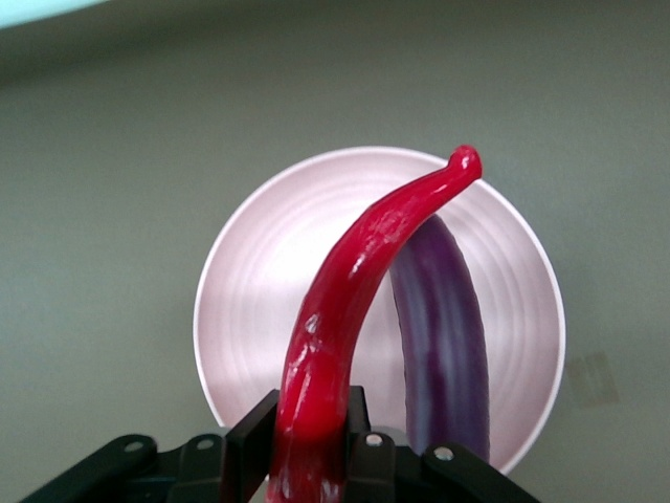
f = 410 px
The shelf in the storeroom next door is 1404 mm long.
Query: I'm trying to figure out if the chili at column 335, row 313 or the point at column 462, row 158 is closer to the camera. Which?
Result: chili at column 335, row 313
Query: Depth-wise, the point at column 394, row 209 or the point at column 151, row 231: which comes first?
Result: point at column 394, row 209
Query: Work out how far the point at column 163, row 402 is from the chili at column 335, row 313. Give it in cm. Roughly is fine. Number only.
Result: 19
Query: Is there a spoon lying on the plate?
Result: No, there's no spoon.
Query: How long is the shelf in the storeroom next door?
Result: The shelf is 1404 mm long.
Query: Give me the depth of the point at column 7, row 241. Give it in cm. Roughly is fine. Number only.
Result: 28
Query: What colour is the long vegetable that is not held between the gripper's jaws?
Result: It is purple.
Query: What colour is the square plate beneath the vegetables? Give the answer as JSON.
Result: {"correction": "the plate is round, not square", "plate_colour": "pale pink"}
